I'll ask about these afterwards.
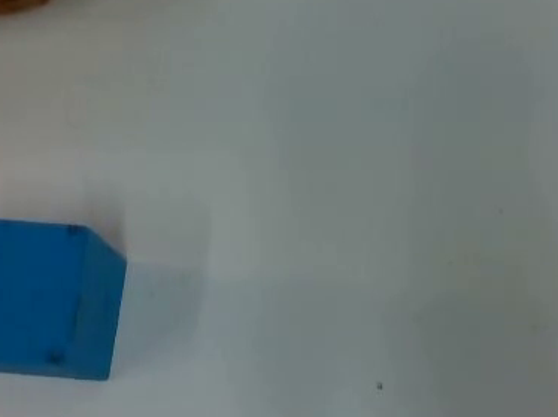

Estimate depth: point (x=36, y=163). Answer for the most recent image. 0.38 m.
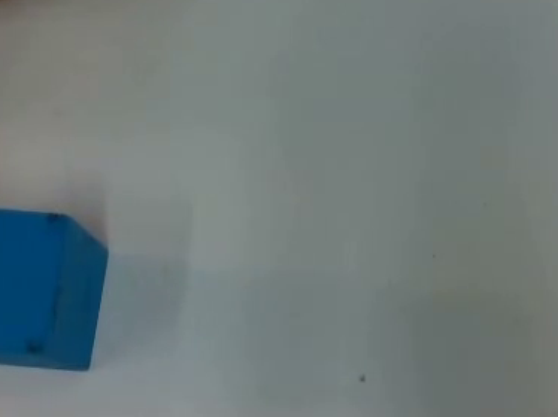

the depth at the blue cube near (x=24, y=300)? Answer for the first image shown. 0.32 m.
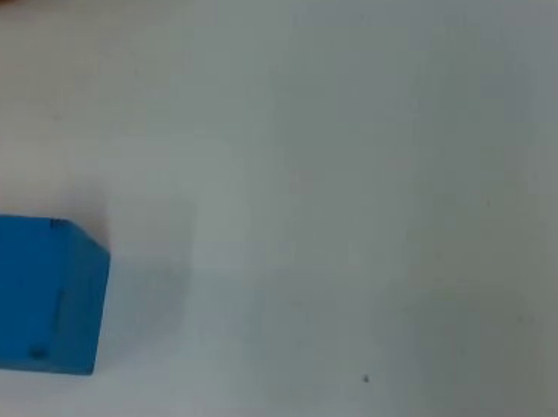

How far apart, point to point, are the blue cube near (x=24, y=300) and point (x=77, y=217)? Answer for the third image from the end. 0.07 m.
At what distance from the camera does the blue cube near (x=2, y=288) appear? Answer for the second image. 0.31 m.
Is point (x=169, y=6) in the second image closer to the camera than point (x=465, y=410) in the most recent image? No.
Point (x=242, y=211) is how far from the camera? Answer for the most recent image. 0.36 m.
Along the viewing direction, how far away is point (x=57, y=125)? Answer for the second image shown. 0.38 m.
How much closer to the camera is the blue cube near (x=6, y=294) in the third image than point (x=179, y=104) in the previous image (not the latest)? 0.07 m.
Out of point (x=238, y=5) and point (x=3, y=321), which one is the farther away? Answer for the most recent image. Point (x=238, y=5).
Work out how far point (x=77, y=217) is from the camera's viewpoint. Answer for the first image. 0.38 m.
